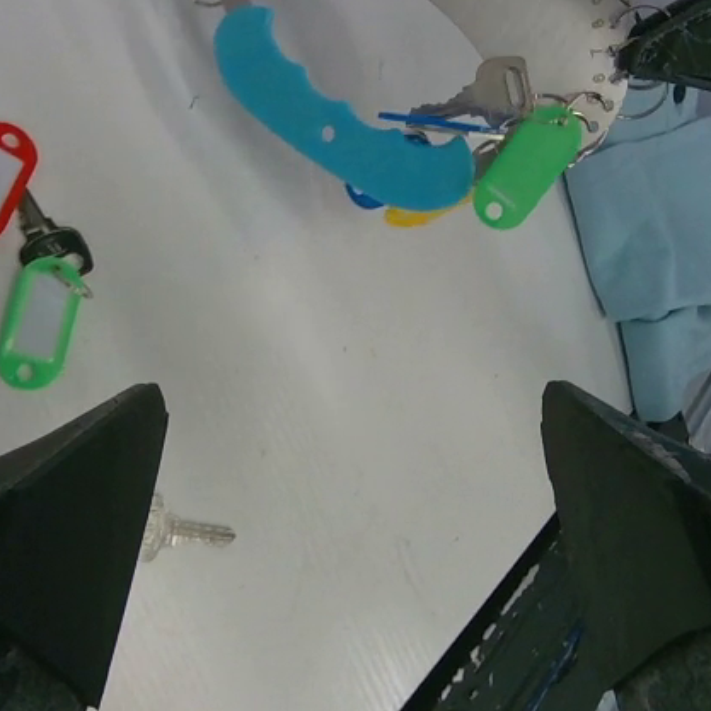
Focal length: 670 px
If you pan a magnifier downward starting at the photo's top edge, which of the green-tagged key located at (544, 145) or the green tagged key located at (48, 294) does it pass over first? the green-tagged key
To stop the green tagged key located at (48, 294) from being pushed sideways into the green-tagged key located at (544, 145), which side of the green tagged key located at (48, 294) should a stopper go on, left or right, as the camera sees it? right
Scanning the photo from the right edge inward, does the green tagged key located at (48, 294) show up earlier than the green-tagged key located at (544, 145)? no
